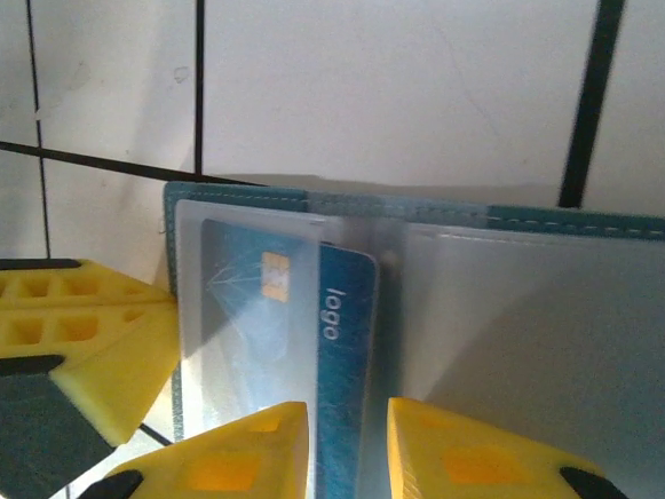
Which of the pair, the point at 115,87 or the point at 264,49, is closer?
the point at 264,49

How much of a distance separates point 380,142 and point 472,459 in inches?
2.53

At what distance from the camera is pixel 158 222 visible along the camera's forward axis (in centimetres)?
14.9

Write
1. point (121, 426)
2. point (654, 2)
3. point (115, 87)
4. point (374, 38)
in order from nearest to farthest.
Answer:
point (654, 2), point (374, 38), point (121, 426), point (115, 87)

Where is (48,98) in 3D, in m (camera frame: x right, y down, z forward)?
(-0.111, -0.059, 0.177)

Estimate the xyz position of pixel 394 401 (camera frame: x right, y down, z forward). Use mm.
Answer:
(12, 29, 86)

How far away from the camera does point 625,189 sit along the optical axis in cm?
7.4

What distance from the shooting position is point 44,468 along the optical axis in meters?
0.119

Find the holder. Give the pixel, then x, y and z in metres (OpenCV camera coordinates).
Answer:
(451, 212), at (0.024, -0.007, 0.091)

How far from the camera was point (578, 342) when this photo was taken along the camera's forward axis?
8.2 centimetres

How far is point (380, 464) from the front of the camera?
0.340 feet

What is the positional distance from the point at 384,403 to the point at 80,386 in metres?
0.074

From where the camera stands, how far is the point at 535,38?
7.9 cm

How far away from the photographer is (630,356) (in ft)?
0.253

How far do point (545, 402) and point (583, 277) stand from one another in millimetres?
26

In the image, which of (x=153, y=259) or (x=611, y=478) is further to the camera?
(x=153, y=259)

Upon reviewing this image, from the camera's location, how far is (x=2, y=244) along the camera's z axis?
22.6cm

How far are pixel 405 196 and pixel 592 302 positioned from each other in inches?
1.61
